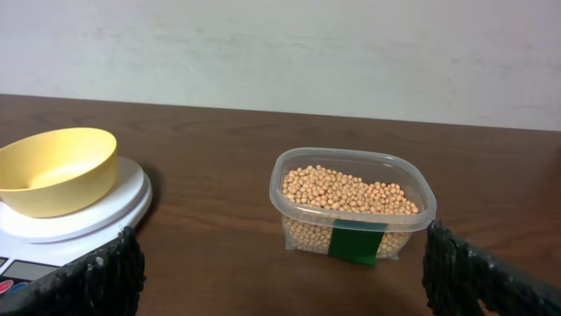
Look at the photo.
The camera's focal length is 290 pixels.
Looking at the pale-yellow bowl at (59,163), you'd find the gripper off to the right in this shot.
In this shot, the vertical image direction of the white scale at (44,242) with respect to the pale-yellow bowl at (59,163) is down.
Looking at the white scale at (44,242), you'd find the gripper off to the right in this shot.
